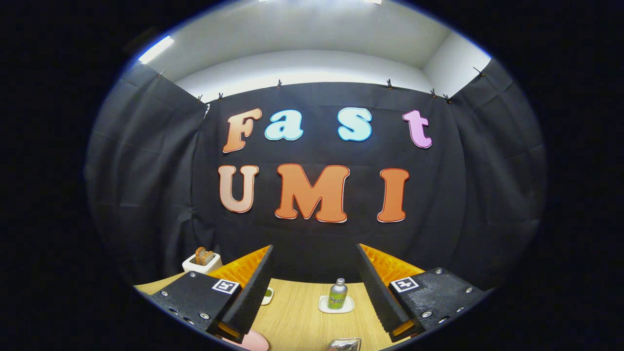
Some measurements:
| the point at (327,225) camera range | 73.2 centimeters |
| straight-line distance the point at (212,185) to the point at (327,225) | 74.5 centimeters |
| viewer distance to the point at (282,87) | 86.8 centimeters |
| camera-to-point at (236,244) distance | 78.8 centimeters |
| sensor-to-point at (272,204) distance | 77.9 centimeters |
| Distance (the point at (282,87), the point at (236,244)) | 116.4 centimeters |
